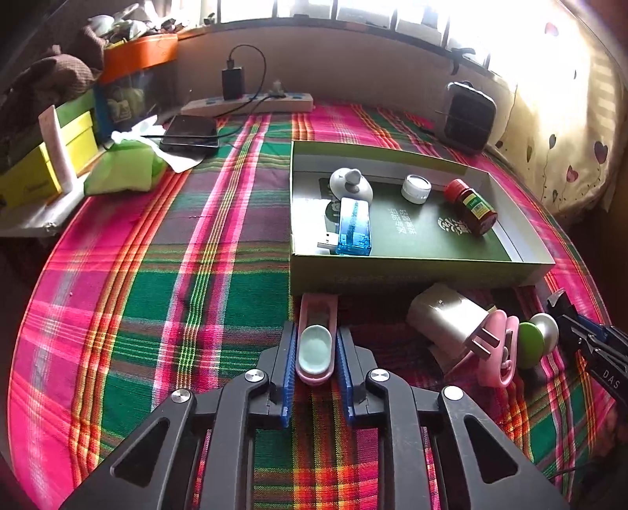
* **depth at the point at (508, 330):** 0.111 m
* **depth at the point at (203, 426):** 0.063 m
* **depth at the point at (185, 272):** 0.147 m
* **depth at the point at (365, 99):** 0.476 m
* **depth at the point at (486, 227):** 0.189 m
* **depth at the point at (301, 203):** 0.195 m
